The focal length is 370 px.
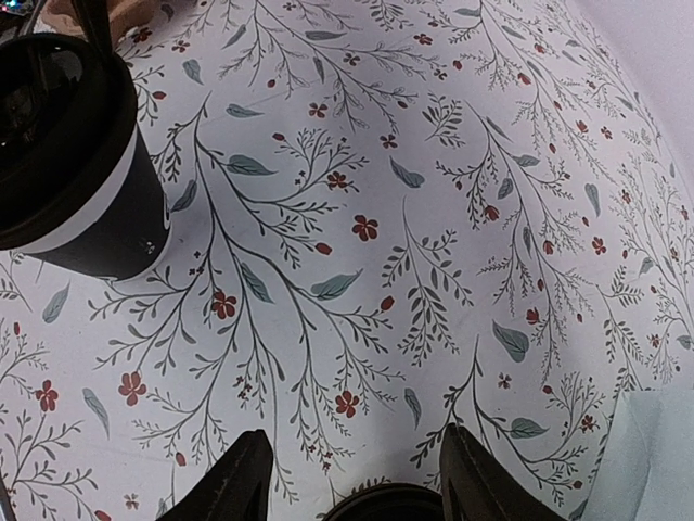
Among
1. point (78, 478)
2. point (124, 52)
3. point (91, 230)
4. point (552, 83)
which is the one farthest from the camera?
point (552, 83)

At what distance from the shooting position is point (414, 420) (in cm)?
19.8

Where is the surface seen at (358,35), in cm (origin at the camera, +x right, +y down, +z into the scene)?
(0.8, -19.0, 27.7)

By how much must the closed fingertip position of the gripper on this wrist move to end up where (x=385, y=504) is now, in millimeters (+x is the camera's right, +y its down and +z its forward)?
(18, 74, 68)

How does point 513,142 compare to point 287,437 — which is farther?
point 513,142

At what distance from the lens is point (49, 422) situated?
15.7 cm

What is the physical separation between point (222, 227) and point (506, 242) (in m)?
0.19

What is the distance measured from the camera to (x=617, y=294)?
0.25 metres

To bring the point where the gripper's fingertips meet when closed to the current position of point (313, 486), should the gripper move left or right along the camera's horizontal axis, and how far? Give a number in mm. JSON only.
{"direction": "left", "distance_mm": 21}

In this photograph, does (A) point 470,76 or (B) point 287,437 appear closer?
(B) point 287,437

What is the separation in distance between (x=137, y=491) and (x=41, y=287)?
0.14m

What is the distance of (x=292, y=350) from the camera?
0.20 meters

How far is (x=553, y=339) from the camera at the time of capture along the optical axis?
22.8 centimetres

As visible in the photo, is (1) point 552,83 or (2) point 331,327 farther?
(1) point 552,83

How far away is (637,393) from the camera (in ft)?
0.75

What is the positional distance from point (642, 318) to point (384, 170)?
10.16 inches

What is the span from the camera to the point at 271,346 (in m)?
0.20

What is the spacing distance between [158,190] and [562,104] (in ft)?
1.16

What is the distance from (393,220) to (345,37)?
0.559ft

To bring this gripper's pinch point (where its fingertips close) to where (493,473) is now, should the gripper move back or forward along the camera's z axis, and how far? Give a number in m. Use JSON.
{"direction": "back", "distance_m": 0.027}

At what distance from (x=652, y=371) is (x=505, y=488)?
29.8cm

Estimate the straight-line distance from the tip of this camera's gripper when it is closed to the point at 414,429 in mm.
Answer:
119

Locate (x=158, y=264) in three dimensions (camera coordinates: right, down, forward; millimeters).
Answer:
(-112, 4, 198)

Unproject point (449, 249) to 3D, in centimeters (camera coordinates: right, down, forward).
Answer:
(6.5, -0.6, 23.2)

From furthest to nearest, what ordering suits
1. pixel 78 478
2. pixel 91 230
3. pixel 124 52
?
pixel 124 52, pixel 78 478, pixel 91 230

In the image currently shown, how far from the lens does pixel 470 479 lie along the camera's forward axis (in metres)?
0.07

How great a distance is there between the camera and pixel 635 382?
0.23 m
